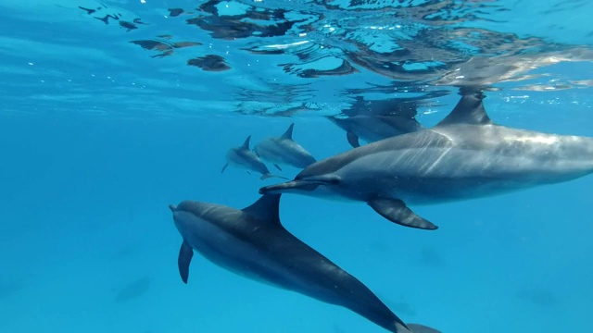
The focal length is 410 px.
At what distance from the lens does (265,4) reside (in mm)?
8680

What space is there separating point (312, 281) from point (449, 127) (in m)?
3.55

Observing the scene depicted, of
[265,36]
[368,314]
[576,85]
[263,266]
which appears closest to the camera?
[368,314]

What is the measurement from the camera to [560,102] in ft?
75.8

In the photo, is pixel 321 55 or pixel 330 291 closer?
pixel 330 291

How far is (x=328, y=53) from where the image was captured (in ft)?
39.9

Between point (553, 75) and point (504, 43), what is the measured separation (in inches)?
227

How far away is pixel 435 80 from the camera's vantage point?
14.6 meters

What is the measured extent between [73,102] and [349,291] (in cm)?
2846

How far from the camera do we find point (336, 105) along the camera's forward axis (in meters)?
20.4

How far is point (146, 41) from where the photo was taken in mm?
12281

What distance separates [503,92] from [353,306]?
55.5 ft

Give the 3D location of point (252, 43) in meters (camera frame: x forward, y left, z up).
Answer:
(11.50, 1.24, 3.45)

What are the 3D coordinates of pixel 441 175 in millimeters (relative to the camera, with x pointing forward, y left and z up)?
(5547, -1964, -119)

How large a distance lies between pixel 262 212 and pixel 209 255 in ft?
4.83

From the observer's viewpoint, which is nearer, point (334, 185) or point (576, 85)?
point (334, 185)

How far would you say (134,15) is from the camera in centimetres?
1006

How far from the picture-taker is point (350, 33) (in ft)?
33.6

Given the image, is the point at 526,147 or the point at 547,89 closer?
the point at 526,147

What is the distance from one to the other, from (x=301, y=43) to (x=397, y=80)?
4.62m

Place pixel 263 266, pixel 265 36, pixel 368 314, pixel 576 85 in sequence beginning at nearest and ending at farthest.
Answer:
pixel 368 314
pixel 263 266
pixel 265 36
pixel 576 85

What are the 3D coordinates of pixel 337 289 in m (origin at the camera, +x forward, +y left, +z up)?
(4.35, -0.44, -1.31)

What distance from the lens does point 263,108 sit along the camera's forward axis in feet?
77.2
